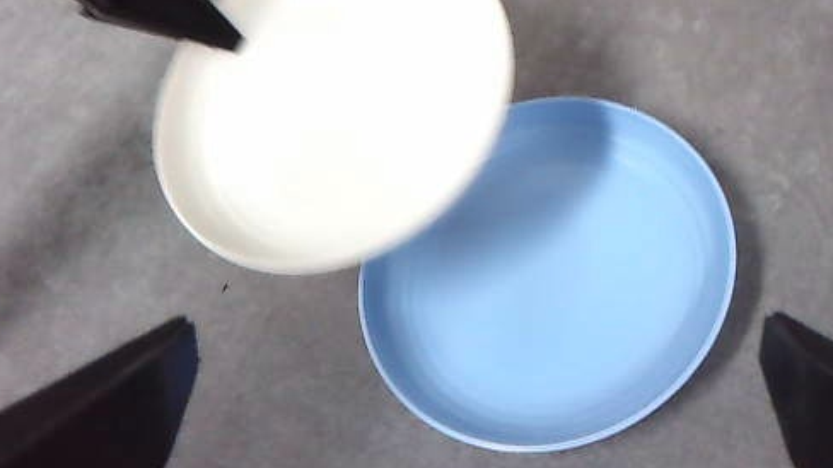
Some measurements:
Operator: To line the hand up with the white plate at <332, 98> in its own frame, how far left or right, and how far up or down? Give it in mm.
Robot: In the tool frame, pointing the fingers straight at the white plate at <332, 98> calls for a shift of 79 mm left and 49 mm down.
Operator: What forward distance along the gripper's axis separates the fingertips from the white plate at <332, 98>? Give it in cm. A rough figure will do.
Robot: The forward distance from the fingertips along the gripper's axis to the white plate at <332, 98> is 29 cm.
